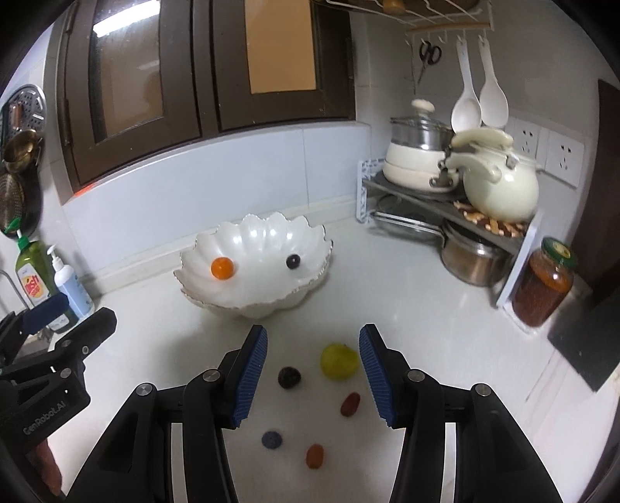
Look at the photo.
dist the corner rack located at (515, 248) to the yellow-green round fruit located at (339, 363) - 0.32 m
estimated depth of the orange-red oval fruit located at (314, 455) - 0.19 m
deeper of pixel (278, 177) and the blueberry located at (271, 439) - pixel (278, 177)
